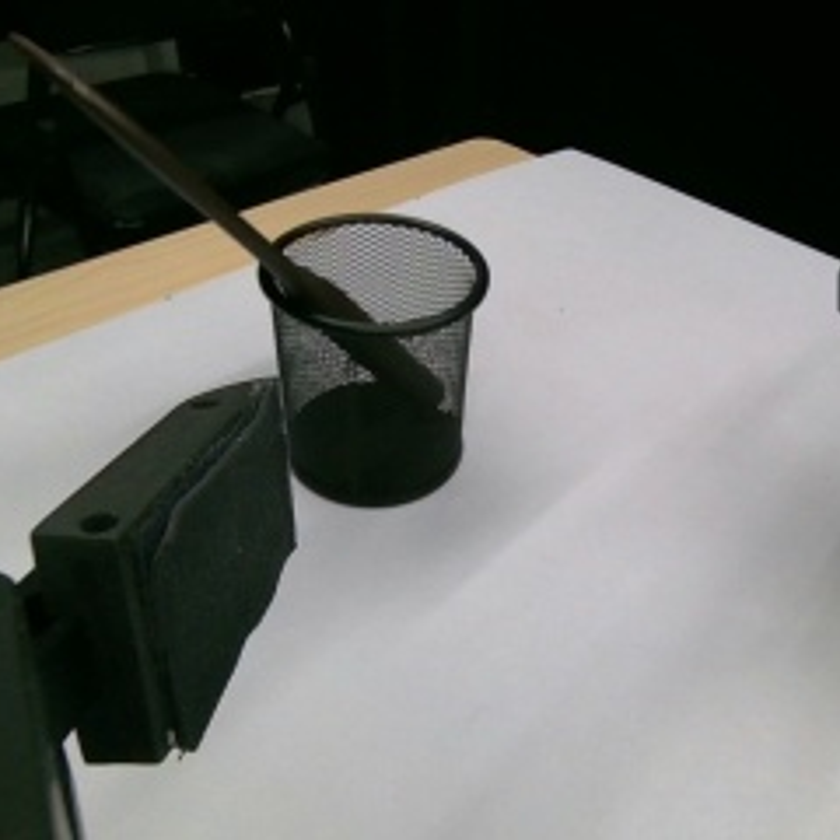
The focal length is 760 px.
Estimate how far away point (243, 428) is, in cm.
8.9
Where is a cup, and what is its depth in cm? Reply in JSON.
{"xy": [376, 365], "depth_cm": 28.5}
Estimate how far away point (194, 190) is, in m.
0.21
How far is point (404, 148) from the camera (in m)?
1.56
